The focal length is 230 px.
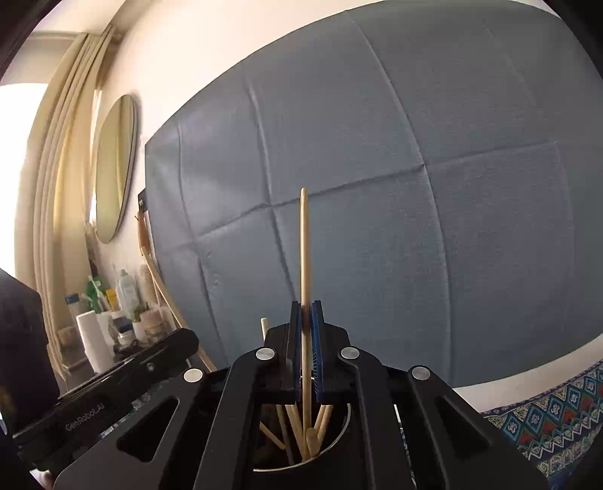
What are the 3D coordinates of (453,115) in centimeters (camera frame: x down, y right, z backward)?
(-16.0, 18.0, -19.5)

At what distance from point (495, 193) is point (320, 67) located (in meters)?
0.28

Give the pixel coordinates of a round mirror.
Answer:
(115,166)

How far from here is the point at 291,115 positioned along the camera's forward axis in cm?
28.9

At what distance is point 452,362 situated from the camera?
233 millimetres

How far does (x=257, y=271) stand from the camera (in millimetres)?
347

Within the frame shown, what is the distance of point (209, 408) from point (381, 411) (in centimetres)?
5.5

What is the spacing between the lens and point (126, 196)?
541 mm

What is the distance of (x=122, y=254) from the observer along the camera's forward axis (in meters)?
0.60

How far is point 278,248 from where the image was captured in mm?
323

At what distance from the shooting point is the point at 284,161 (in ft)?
0.99

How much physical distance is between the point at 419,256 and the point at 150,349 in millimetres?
266

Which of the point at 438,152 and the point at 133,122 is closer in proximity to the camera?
the point at 438,152

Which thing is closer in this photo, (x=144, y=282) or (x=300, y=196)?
(x=300, y=196)

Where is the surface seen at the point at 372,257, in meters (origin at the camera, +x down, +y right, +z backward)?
(0.008, 0.084, -0.267)

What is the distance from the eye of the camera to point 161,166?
447 mm

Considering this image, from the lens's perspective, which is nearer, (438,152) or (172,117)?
(438,152)

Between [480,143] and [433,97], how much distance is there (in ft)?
0.26
